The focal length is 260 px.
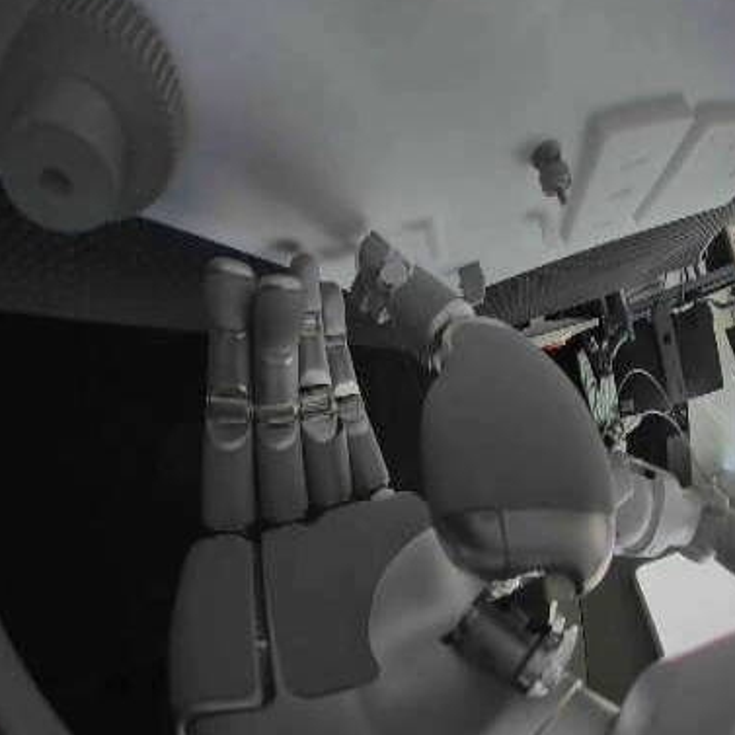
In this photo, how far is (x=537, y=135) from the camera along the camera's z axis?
2.80 inches

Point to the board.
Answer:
[630, 164]

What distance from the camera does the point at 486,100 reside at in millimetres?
60

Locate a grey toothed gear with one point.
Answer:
(80,110)

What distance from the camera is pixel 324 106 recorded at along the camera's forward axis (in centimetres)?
6.0

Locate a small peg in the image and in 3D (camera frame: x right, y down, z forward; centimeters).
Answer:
[556, 170], at (7.4, -6.2, 7.4)

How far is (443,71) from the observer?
0.169 ft

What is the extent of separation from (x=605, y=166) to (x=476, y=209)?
0.223 ft

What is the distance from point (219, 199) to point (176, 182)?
18mm

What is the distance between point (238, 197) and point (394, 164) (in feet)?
0.20

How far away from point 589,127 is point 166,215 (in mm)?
170

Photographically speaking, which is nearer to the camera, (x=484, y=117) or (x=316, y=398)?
(x=484, y=117)

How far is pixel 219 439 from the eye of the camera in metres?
0.08

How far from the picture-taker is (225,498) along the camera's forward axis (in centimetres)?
7.7

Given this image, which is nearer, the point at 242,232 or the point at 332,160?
the point at 332,160

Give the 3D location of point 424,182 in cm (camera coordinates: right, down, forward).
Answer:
(2.3, -6.2, 9.6)

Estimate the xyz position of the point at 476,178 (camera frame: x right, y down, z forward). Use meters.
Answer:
(0.047, -0.066, 0.096)

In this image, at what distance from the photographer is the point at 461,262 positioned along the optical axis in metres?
0.18

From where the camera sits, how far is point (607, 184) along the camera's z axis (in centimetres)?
8.4
